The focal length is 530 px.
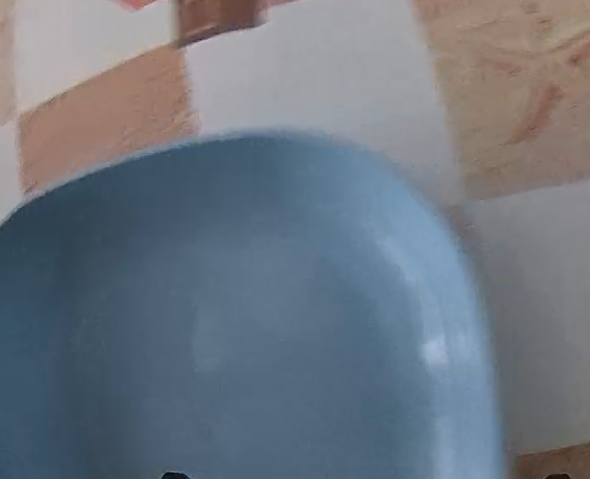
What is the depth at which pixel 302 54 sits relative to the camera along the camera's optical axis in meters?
0.104

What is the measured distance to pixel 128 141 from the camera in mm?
113

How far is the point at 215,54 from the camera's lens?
0.109 metres

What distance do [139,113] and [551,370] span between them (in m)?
0.102

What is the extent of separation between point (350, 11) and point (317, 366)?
0.075 metres

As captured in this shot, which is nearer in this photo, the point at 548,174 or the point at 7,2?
the point at 548,174

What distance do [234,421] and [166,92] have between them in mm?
74

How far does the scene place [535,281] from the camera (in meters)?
0.091

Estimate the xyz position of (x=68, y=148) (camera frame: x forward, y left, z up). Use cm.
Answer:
(11.7, 5.4, 2.4)

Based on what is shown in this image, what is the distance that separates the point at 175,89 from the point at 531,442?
0.105 metres

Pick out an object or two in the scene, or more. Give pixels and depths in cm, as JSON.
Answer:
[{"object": "blue square plate", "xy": [233, 404], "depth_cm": 11.1}]

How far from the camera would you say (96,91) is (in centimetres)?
11.6

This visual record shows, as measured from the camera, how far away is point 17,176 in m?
0.120

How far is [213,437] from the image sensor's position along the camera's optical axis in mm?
112

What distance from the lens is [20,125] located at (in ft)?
0.396

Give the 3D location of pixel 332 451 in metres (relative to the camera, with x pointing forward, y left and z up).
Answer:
(0.105, -0.007, -0.045)
